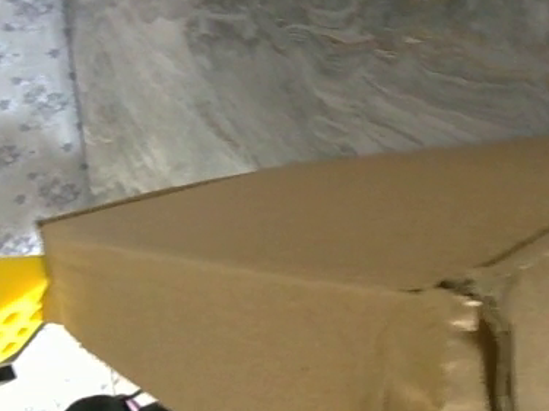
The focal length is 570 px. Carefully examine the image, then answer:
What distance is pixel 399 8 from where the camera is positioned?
0.29 meters

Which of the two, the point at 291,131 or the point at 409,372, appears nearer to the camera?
the point at 409,372

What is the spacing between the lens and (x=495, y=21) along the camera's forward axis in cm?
24.4

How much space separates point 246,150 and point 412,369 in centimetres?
35.6

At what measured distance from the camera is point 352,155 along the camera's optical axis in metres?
0.34

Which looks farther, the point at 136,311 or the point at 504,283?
the point at 136,311

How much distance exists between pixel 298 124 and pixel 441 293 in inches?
11.82

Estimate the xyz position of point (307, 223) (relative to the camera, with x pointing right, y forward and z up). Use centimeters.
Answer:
(0.9, 15.7, -0.5)

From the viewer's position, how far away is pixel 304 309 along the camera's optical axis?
107mm

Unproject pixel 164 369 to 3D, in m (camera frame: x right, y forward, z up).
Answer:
(-0.035, 0.182, -0.052)

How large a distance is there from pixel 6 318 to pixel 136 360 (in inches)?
5.29

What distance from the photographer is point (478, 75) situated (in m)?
0.26

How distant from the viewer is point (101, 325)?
9.18 inches

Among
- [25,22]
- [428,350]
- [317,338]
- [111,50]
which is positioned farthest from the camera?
[25,22]

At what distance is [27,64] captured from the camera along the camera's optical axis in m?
0.72

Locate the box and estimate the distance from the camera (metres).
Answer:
(298, 276), 0.109 metres

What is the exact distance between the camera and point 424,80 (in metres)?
0.28

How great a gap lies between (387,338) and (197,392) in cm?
8.8
